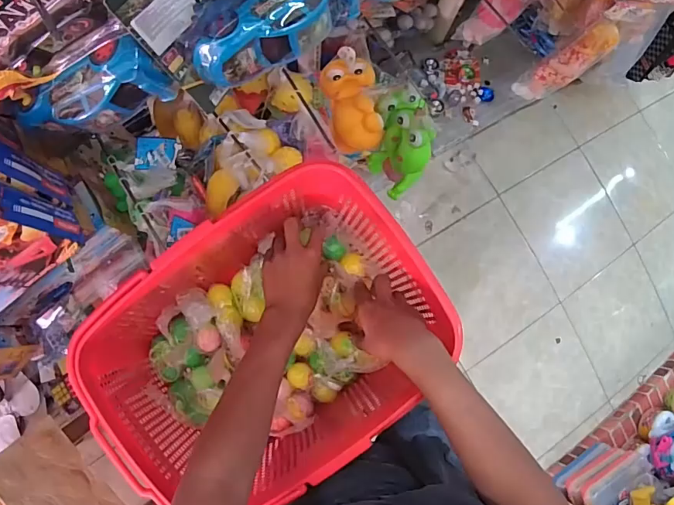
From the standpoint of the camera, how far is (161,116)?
0.702m

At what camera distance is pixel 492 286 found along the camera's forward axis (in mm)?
1404

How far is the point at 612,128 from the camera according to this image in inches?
62.37

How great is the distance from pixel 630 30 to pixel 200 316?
3.626ft

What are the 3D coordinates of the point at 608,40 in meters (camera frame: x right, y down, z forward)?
(0.605, -0.519, 0.891)

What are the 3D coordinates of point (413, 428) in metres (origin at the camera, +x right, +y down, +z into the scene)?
(0.103, 0.233, 0.600)

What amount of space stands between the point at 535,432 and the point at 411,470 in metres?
1.168

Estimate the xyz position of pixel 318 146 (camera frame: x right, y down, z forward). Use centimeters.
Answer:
(-3.1, -17.5, 77.0)

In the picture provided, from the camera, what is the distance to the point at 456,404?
0.426 metres

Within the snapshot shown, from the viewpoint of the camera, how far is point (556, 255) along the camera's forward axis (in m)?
1.441

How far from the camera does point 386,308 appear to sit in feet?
1.738

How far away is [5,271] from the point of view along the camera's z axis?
402mm

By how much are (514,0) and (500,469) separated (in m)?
1.051

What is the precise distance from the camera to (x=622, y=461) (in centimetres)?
110.8

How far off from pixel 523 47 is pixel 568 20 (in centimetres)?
41.3

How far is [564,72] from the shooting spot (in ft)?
3.241

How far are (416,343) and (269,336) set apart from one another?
162mm
